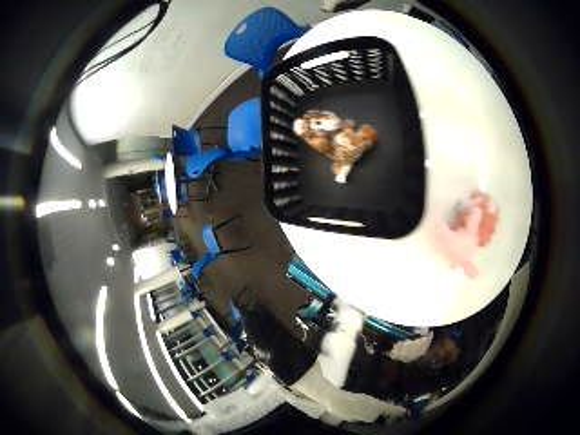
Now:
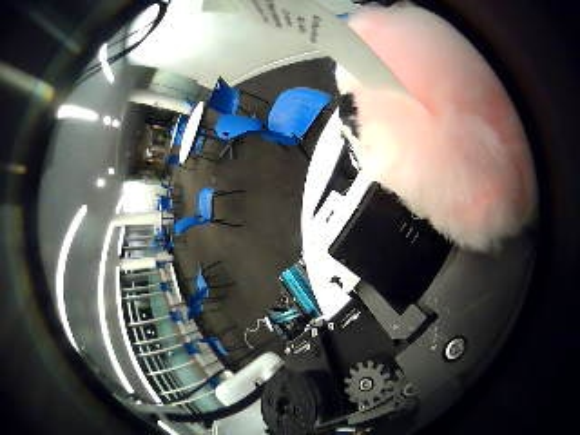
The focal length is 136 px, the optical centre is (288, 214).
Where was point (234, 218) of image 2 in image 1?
[241, 242]
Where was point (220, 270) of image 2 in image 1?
[249, 295]
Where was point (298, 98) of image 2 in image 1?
[246, 112]
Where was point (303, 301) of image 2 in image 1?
[317, 288]
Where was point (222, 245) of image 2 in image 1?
[241, 272]
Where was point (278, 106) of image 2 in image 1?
[232, 126]
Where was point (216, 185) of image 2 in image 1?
[214, 221]
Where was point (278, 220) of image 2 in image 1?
[279, 226]
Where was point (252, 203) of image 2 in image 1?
[251, 222]
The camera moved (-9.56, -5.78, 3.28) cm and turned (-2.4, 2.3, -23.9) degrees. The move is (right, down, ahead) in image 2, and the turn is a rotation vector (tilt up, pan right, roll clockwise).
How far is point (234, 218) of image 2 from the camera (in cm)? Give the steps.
In image 1: (241, 242)
Lens distortion: small
With the camera's turn undone = (241, 242) rotated by (2.4, -2.3, 23.9) degrees = (229, 214)
Parallax in x = 229 - 234 = -5 px, too small to triangulate
Depth by eye ≈ 208.0 cm
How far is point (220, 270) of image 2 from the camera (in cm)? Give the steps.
In image 1: (249, 295)
Lens distortion: too large to triangulate
Depth by eye ≈ 236.7 cm
